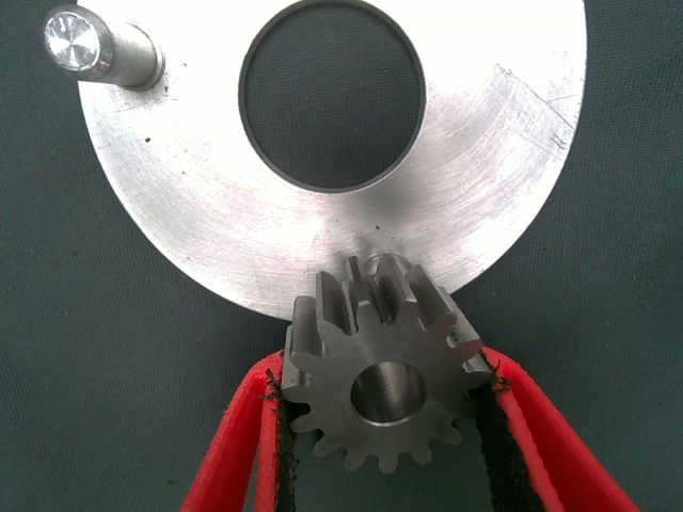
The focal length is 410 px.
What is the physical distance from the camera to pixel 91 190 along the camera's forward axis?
0.125 metres

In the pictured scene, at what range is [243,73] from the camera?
111 millimetres

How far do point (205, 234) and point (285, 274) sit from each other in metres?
0.027

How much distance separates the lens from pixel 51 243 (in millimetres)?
131

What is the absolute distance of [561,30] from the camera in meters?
0.106

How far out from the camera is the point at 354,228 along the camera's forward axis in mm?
124

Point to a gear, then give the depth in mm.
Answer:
(382, 382), 88 mm

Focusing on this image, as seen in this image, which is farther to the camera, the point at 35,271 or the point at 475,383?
the point at 35,271

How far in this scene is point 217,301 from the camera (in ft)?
0.454

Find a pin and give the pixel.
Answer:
[376,264]

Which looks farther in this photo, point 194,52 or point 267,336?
point 267,336

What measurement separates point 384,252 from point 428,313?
4.8cm

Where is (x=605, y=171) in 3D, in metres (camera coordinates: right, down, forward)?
(0.080, -0.029, 0.126)

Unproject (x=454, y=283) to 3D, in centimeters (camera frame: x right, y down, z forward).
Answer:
(3.4, 0.6, 12.9)

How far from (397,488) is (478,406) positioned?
0.345 feet

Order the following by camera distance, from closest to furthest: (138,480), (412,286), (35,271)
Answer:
1. (412,286)
2. (35,271)
3. (138,480)

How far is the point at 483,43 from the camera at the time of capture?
107 millimetres

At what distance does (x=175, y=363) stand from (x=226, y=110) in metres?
0.090

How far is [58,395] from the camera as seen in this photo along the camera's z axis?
0.152m
